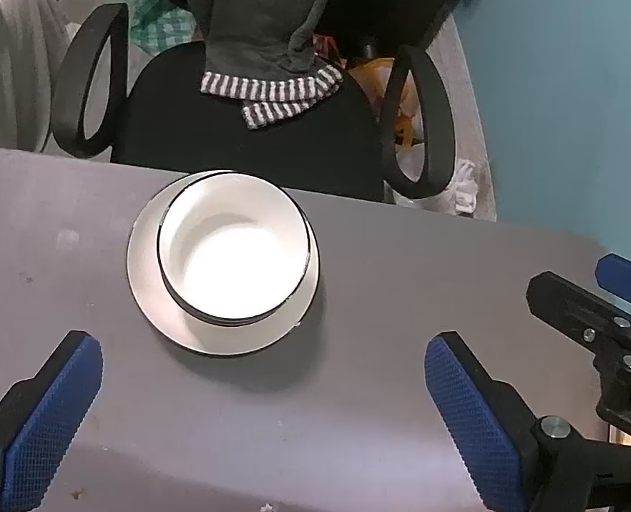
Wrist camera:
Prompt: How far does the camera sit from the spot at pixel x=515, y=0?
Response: 74.3cm

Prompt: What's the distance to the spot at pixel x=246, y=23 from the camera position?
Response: 67.1cm

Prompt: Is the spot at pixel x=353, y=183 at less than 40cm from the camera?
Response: No

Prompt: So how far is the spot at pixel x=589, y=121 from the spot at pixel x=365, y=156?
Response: 40.6cm

